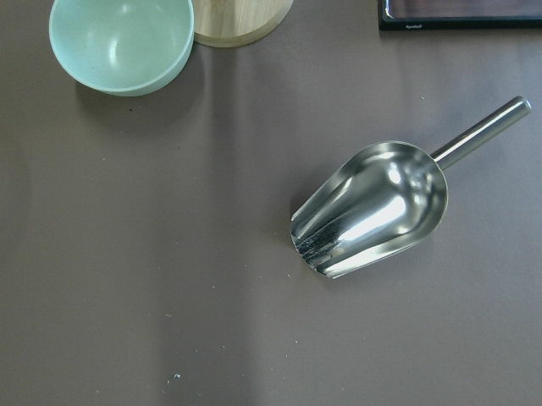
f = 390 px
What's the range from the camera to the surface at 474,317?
375 mm
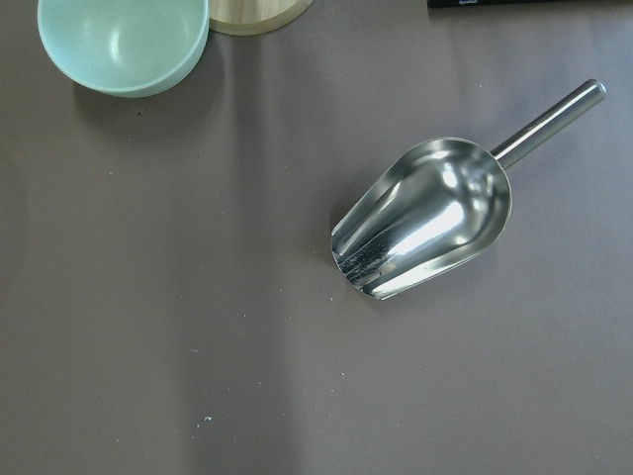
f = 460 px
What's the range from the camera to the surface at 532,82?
397 mm
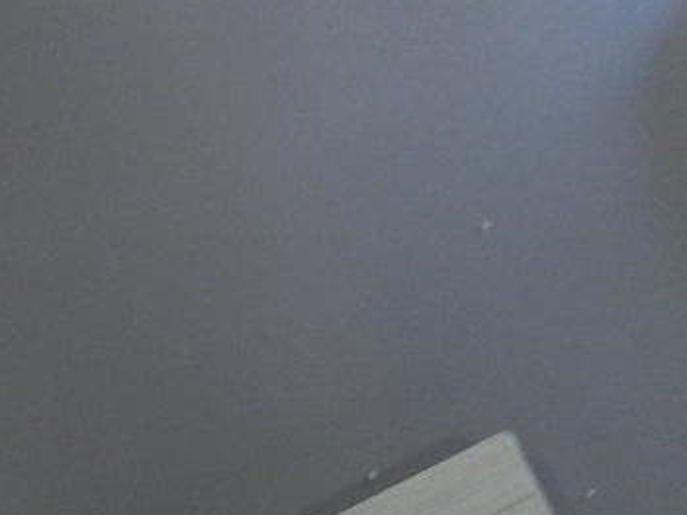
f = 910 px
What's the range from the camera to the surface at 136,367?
291 mm
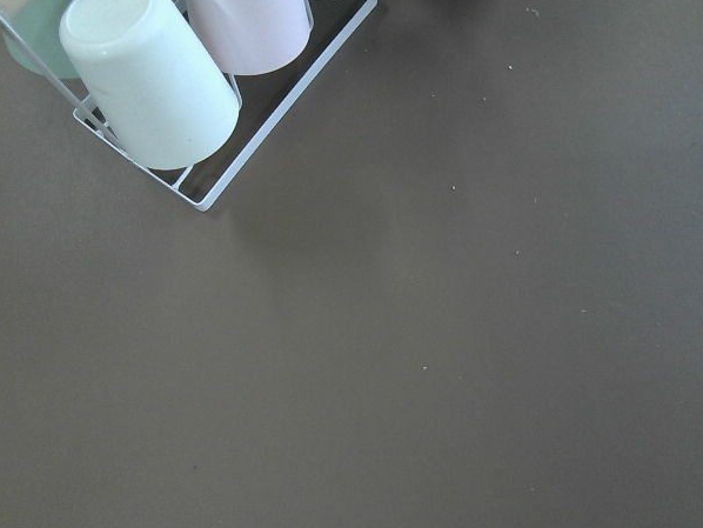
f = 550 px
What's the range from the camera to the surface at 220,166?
419 mm
